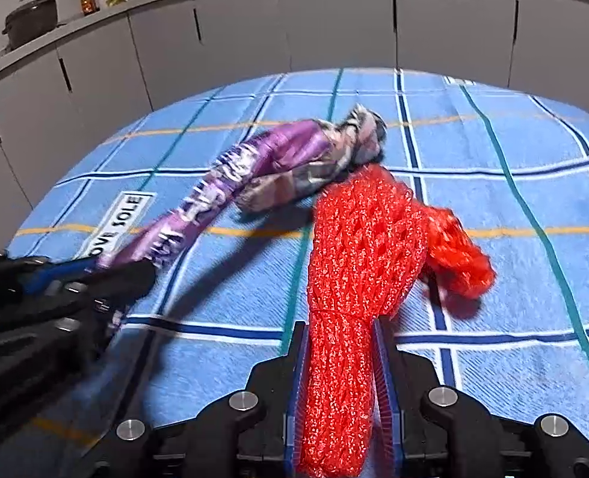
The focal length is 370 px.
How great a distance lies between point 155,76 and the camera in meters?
1.644

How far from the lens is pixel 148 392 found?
168mm

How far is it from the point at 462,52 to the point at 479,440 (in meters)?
1.377

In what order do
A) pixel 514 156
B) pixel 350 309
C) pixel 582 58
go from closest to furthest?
pixel 350 309 < pixel 514 156 < pixel 582 58

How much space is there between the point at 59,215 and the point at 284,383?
315mm

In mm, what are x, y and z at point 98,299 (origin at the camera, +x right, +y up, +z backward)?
(-75, -23, -127)

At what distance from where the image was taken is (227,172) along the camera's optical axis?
0.189m

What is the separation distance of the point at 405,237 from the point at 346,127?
0.532ft

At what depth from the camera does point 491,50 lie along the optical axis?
1053mm

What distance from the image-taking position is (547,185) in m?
0.238

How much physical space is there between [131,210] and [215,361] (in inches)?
6.62

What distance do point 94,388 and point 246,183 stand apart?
0.141 meters

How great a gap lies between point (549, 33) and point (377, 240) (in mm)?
1348

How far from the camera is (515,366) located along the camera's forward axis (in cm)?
14.6

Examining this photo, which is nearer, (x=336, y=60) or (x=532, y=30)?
(x=532, y=30)

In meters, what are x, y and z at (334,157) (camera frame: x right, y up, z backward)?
(0.029, 0.060, -0.268)

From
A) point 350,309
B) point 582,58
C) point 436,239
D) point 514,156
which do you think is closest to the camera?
point 350,309

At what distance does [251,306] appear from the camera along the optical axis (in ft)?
0.676

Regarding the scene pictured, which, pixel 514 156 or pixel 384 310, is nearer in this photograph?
pixel 384 310

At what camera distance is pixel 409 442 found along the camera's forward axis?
64mm

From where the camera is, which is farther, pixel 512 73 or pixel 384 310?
pixel 512 73

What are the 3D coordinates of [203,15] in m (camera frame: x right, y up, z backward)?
(-0.414, 0.941, -1.345)

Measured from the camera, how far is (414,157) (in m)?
0.297
